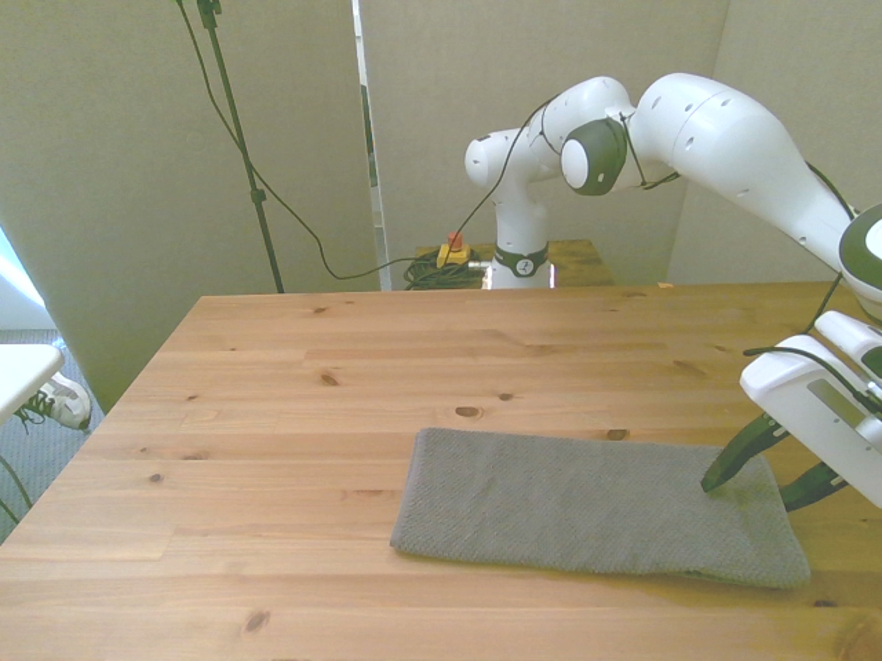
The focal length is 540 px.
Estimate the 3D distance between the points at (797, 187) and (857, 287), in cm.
17.8
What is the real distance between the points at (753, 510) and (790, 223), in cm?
33.9
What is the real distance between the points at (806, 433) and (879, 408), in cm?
5.8
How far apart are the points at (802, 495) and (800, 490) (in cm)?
0.6
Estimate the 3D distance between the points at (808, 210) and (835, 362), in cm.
26.6
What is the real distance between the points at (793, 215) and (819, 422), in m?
0.280
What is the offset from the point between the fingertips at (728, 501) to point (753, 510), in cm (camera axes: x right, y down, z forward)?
3.1, 1.1, 0.9
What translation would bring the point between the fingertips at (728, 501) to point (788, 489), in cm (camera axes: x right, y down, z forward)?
5.6, -1.5, -0.9
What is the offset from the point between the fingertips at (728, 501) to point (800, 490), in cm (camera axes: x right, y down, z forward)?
6.0, -1.7, -2.0
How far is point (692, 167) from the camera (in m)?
0.661
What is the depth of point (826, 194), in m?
0.622
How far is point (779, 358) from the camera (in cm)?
47.6
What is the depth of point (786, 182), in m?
0.621
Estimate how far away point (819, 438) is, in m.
0.487
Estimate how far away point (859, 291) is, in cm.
50.7
